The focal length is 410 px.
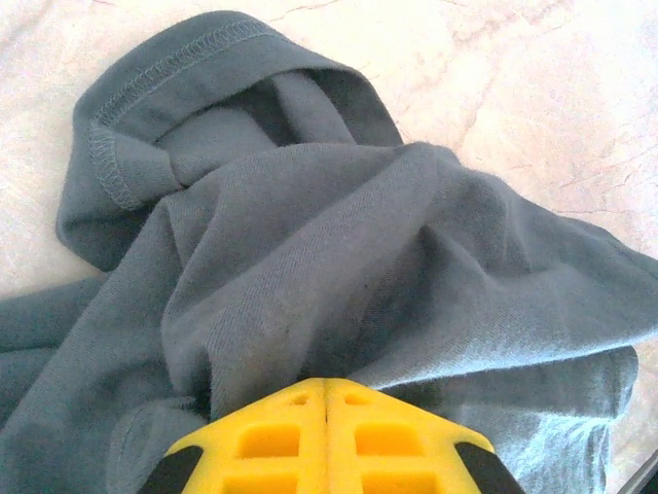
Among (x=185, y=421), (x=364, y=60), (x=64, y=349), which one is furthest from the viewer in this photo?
(x=364, y=60)

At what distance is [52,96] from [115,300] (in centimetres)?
7.6

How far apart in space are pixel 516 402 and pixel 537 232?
58 millimetres

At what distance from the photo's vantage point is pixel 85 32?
0.443 ft

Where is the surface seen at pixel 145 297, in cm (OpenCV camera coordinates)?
(-4.9, 1.4, 11.0)

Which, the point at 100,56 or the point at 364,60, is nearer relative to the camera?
the point at 100,56

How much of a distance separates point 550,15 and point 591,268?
0.636 ft

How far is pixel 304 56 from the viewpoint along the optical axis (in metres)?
0.14

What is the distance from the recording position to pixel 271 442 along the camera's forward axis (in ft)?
0.23

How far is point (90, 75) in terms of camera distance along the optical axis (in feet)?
0.45

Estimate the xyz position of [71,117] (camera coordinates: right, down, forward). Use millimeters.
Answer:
(-85, -44, 134)

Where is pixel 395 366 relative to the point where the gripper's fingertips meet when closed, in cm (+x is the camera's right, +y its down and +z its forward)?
(1.6, -0.7, 0.3)

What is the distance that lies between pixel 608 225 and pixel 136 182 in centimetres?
31.6

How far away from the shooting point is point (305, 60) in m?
0.14

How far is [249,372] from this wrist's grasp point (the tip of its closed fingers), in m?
0.02

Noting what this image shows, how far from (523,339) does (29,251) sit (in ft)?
0.50

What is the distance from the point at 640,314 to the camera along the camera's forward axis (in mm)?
129

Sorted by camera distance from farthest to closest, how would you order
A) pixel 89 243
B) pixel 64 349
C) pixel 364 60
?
pixel 364 60 → pixel 89 243 → pixel 64 349

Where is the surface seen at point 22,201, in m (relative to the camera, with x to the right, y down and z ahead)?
(-0.097, -0.015, 0.129)

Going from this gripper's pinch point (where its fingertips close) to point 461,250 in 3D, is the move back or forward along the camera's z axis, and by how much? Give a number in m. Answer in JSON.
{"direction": "forward", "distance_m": 0.021}

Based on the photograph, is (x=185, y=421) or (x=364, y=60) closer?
(x=185, y=421)

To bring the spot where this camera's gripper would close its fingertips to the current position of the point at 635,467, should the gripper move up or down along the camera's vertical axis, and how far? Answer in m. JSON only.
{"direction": "down", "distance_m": 0.147}

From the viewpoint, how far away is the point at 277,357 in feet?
0.28

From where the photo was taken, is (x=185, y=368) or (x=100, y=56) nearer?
(x=185, y=368)

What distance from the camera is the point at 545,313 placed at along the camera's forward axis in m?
0.11

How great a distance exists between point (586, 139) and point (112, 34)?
288 millimetres

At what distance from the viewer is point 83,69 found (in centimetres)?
13.5
